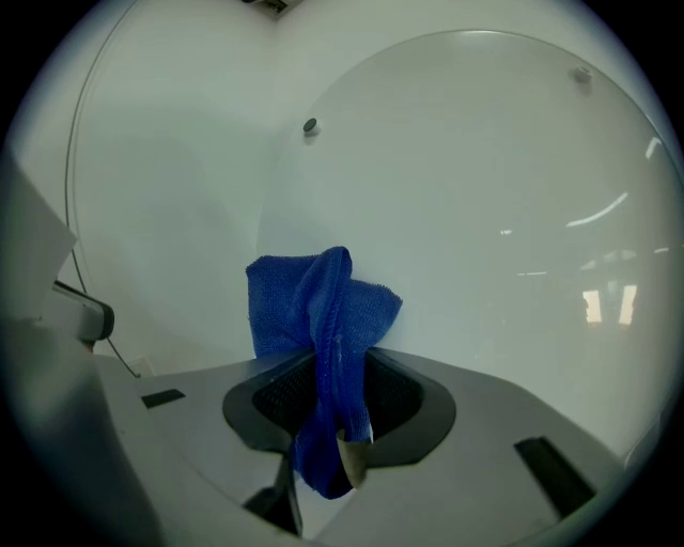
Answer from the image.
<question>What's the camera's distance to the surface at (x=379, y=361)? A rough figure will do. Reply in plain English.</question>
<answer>The surface at (x=379, y=361) sits about 3 in away.</answer>
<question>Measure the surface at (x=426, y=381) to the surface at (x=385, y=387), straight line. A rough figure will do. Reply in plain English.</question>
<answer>Looks like 1 in.</answer>
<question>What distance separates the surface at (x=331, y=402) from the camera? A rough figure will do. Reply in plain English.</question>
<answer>Close to 4 in.</answer>
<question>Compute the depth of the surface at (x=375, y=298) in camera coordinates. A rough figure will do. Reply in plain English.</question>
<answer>About 4 in from the camera.</answer>
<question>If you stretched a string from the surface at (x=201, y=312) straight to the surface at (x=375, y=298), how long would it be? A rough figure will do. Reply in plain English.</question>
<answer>The distance is about 20 in.</answer>
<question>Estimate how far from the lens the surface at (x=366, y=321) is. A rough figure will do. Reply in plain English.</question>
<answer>The surface at (x=366, y=321) sits about 4 in away.</answer>
